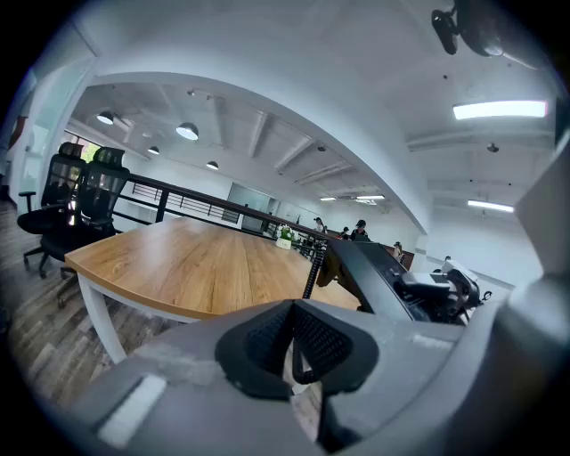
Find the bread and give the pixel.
Not found.
Q: distance between the table at pixel (196, 263) and the spot at (340, 150)? (in metres) Number only.
2.040
